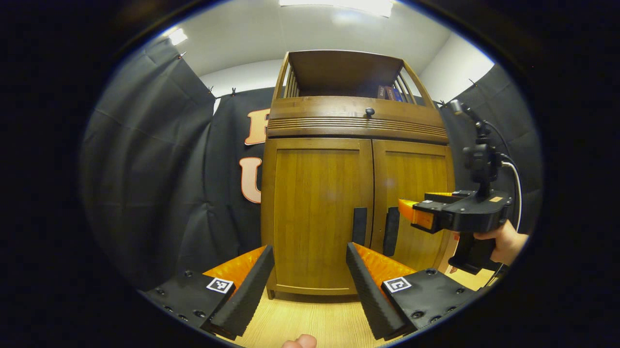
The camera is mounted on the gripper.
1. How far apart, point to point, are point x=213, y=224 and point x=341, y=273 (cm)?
84.8
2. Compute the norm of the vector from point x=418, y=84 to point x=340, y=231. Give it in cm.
67.8
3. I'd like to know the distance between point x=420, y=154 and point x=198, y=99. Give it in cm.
125.0
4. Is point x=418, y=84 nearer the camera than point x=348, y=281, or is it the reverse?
point x=348, y=281
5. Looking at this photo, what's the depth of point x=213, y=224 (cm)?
81.4
